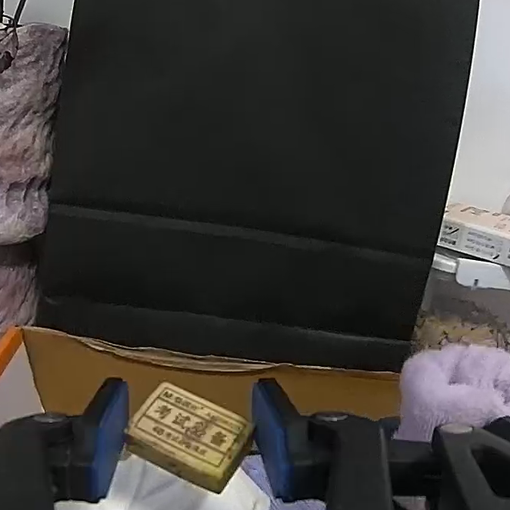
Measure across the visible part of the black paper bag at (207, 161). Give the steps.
Actual size ≈ 25.2 cm
Endpoints: (55, 140), (447, 194)
Apparent size = √((447 - 55)² + (194 - 140)²) = 396 px
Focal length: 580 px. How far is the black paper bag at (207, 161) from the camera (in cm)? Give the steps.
Depth = focal length · actual size / apparent size = 580 · 25.2 / 396 = 36.9 cm
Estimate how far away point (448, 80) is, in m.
0.322
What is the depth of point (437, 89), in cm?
32.5
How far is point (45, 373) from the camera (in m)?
0.321
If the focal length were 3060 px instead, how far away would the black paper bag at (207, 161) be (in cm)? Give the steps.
Depth = focal length · actual size / apparent size = 3060 · 25.2 / 396 = 194.7 cm
